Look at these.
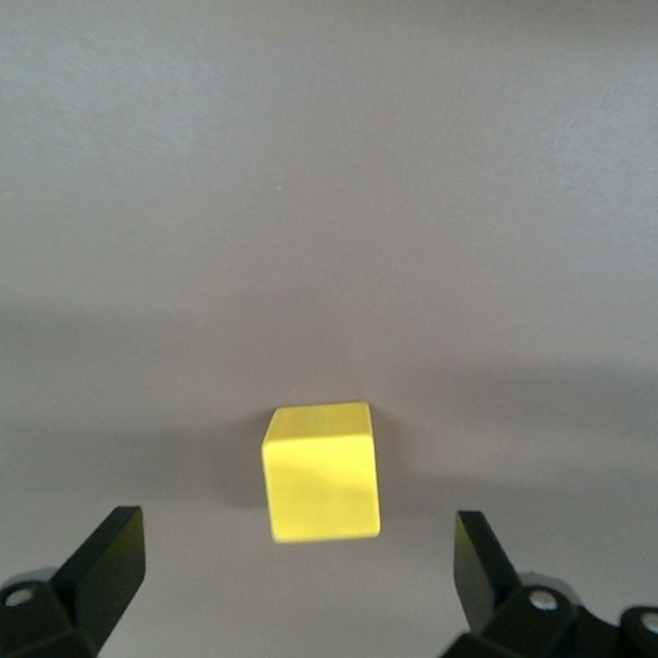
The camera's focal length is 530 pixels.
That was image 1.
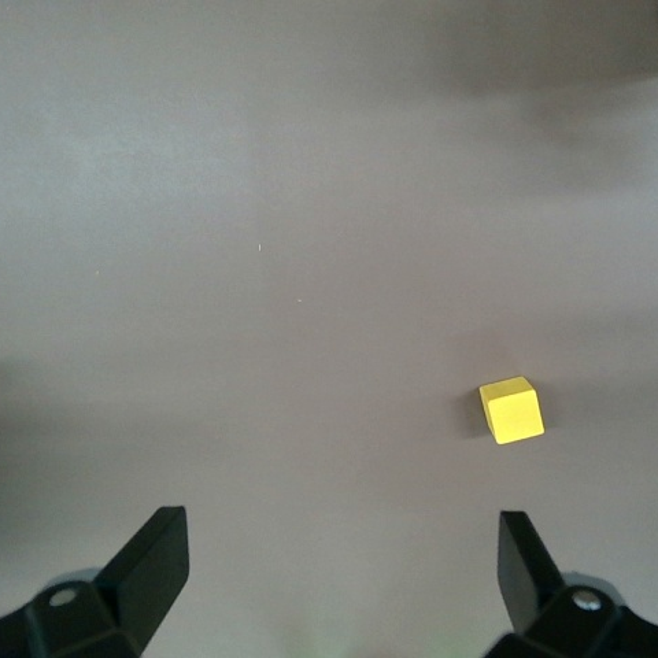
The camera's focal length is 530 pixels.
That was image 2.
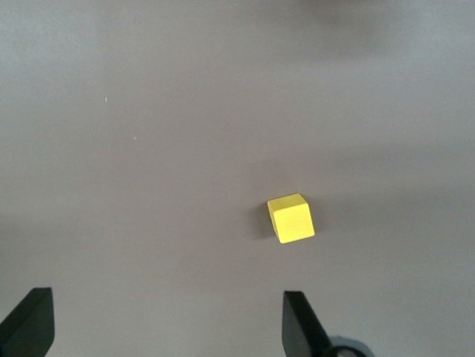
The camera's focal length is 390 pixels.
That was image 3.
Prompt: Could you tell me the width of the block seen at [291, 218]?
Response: 56 mm.

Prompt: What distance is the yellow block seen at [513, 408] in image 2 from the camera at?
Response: 534 mm.

